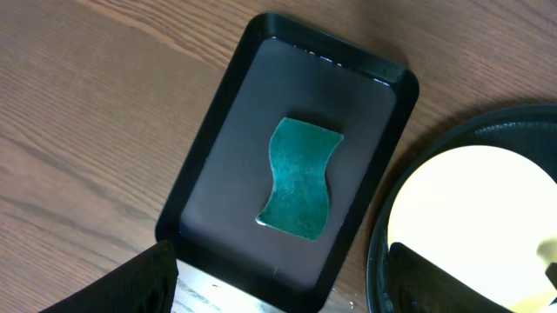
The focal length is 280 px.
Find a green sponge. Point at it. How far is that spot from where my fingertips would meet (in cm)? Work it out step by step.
Where the fingertips would meet: at (277, 257), depth ≈ 9.5 cm
Green sponge: at (302, 146), depth ≈ 29.2 cm
Forward = object depth − fingertip depth = 29.2 − 9.5 = 19.7 cm
Right of the fingertips ≈ 2.3 cm
Down from the fingertips ≈ -4.5 cm
Distance = √(forward² + right² + down²) = √(19.7² + 2.3² + (-4.5)²) = 20.3 cm
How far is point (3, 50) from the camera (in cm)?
34.9
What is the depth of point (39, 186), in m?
0.339
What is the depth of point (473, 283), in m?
0.302
